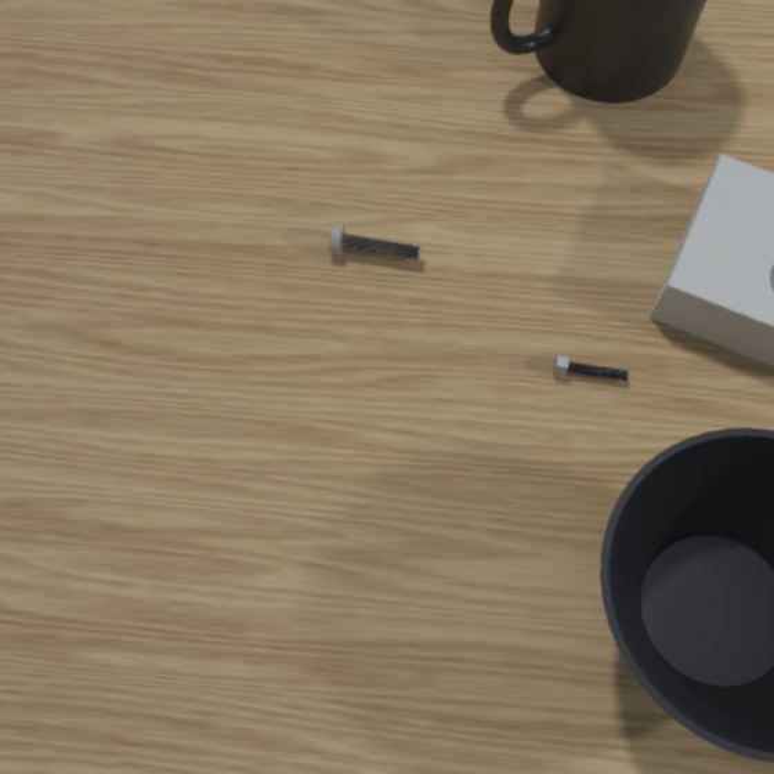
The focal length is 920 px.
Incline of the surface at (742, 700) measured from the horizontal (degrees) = 62
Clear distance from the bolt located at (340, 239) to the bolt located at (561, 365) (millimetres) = 84
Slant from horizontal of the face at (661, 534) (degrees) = 62
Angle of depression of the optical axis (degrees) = 68
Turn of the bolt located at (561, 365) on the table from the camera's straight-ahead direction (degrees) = 78
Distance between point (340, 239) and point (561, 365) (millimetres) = 128
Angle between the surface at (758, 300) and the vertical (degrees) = 90
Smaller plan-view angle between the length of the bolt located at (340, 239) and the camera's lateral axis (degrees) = 11
